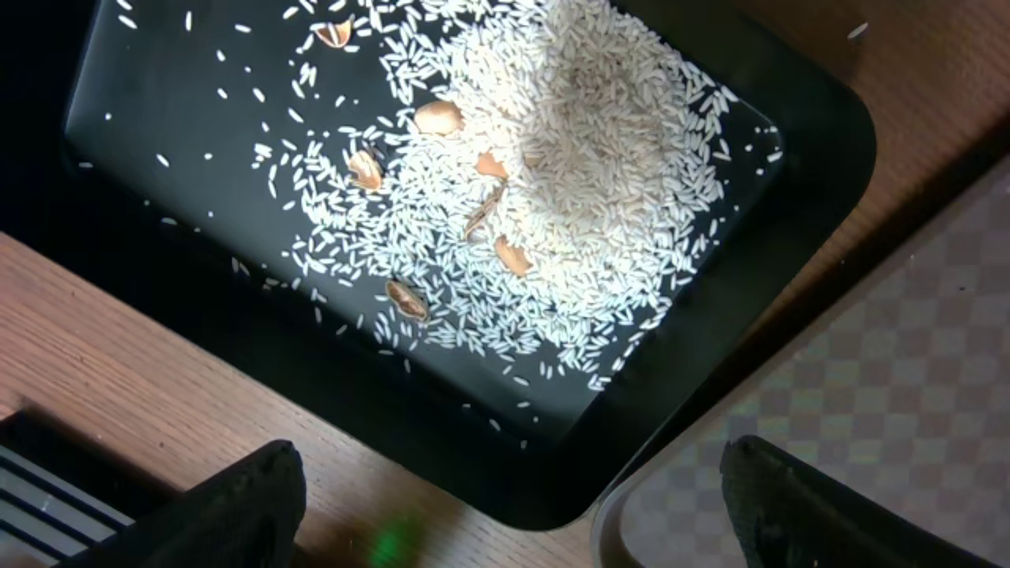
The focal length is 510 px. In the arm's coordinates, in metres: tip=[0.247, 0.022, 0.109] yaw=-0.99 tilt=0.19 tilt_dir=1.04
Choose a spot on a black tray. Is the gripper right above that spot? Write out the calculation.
Black tray: pixel (74, 212)
Spot straight below the gripper: (531, 286)
Error right in the picture ≈ -0.181 m
Error up in the picture ≈ 0.029 m
Picture right, in the arm's axes = (cos(yaw), sin(yaw)) = (cos(-0.99), sin(-0.99)) = (0.549, -0.836)
Picture up, in the arm's axes = (-sin(yaw), cos(yaw)) = (0.836, 0.549)
Move = error right × picture right + error up × picture up = -0.181 × (0.549, -0.836) + 0.029 × (0.836, 0.549) = (-0.075, 0.167) m
Goal = tip + move = (0.247, 0.022) + (-0.075, 0.167) = (0.172, 0.189) m
Distance to move = √((-0.075)² + 0.167²) = 0.183 m
Lined up (within 0.02 m)? 0.183 ≥ 0.02, so no
